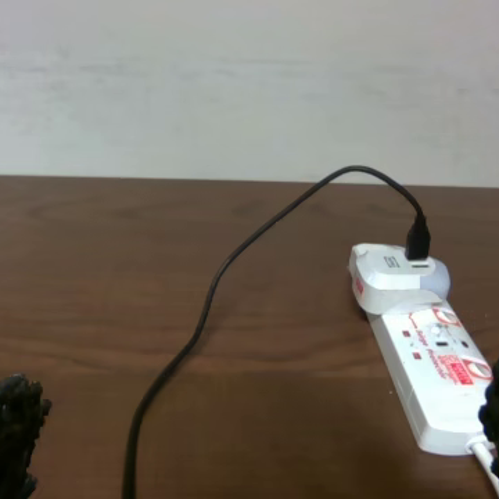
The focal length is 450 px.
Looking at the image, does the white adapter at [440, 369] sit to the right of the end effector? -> yes
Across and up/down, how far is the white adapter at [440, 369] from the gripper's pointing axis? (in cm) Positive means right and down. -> (12.6, 12.7)
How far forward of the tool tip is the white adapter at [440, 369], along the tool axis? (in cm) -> 16.7
